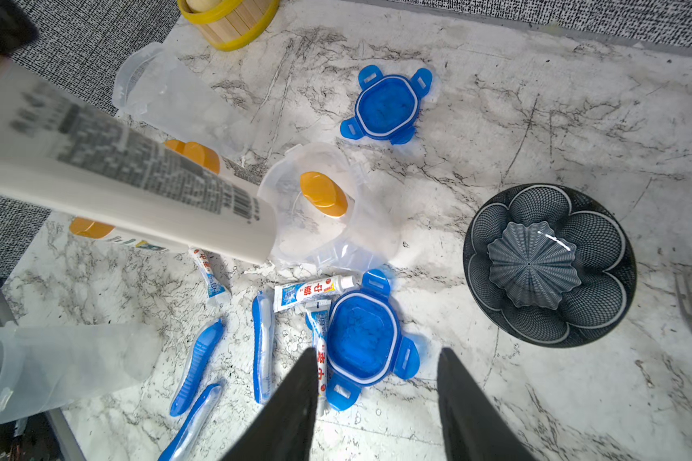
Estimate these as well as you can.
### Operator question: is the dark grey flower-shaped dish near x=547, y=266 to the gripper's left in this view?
No

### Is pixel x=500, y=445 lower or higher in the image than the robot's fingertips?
Lower

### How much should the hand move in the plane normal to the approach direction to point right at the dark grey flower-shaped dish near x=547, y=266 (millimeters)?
150 mm to the right / 62 mm down

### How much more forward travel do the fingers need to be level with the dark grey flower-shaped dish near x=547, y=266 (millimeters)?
136 mm

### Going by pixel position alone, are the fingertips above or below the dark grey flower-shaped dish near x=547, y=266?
Below

